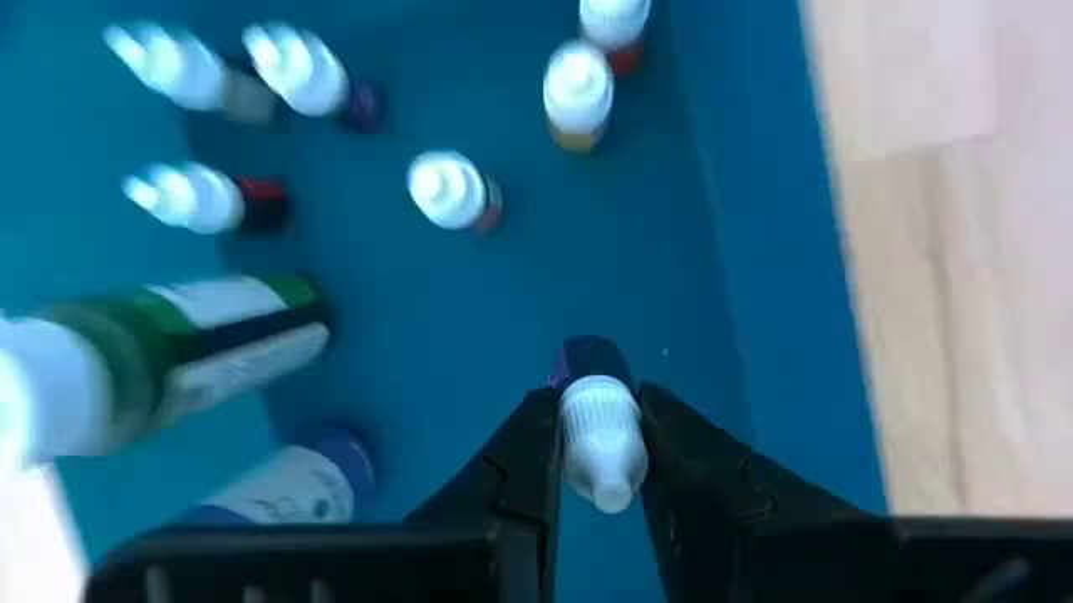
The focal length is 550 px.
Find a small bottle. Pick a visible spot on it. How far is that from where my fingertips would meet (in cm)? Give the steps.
Where the fingertips would meet: at (591, 401), depth ≈ 11.0 cm
Small bottle: at (579, 82), depth ≈ 12.7 cm
Forward = object depth - fingertip depth = 12.7 - 11.0 = 1.7 cm
Right of the fingertips ≈ -0.1 cm
Down from the fingertips ≈ -7.2 cm
Straight-line distance = sqrt(forward^2 + right^2 + down^2) = sqrt(1.7^2 + (-0.1)^2 + (-7.2)^2) = 7.4 cm
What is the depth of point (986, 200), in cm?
16.0
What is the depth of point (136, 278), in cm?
19.3
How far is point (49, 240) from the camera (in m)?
0.20
